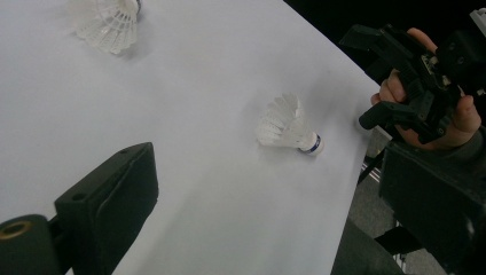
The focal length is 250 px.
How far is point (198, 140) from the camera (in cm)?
24.9
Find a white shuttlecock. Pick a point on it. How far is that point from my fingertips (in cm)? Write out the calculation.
Where the fingertips would meet: at (264, 154), depth ≈ 11.4 cm
White shuttlecock: at (277, 126), depth ≈ 30.2 cm
Forward = object depth - fingertip depth = 30.2 - 11.4 = 18.8 cm
Right of the fingertips ≈ 3.2 cm
Down from the fingertips ≈ -2.1 cm
Straight-line distance = √(forward² + right² + down²) = √(18.8² + 3.2² + (-2.1)²) = 19.2 cm
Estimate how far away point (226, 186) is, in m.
0.24
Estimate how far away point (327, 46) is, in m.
0.44
